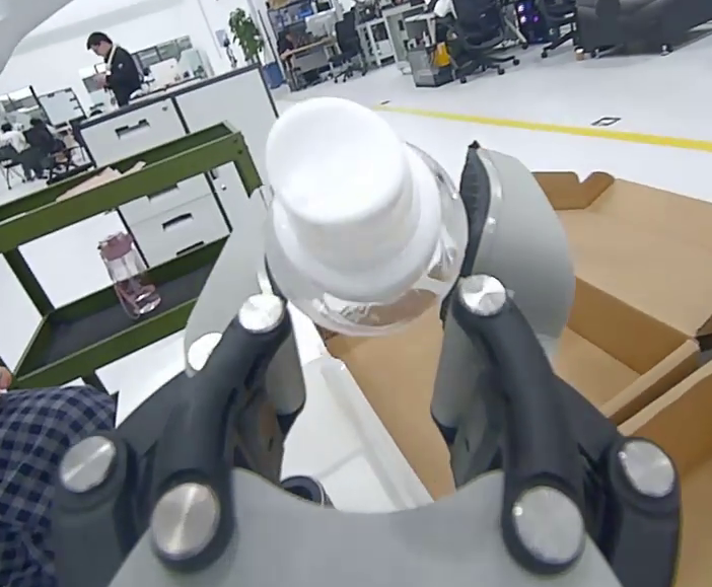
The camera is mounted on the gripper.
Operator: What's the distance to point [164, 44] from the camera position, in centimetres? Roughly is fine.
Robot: 577
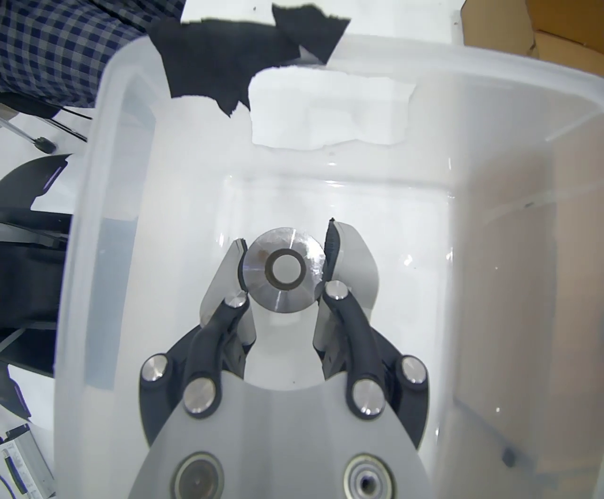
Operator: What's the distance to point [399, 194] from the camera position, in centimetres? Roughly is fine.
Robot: 16
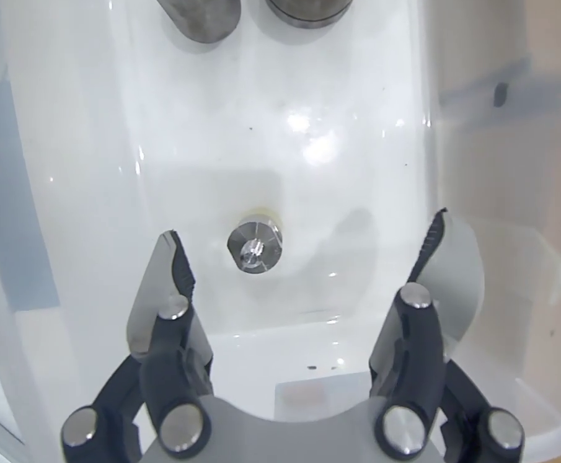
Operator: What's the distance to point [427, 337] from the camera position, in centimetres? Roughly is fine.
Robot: 7
